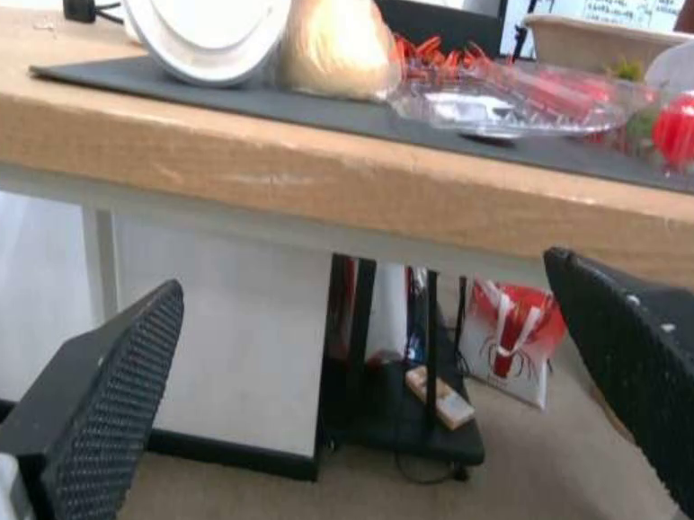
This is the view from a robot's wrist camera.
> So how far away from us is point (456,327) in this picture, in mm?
~1538 mm
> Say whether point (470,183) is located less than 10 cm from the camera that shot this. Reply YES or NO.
NO
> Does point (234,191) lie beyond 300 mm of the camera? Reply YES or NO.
NO
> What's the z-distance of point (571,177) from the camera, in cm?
~19.4 cm
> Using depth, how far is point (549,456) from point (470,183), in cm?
~128.3 cm
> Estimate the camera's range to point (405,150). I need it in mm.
~186 mm
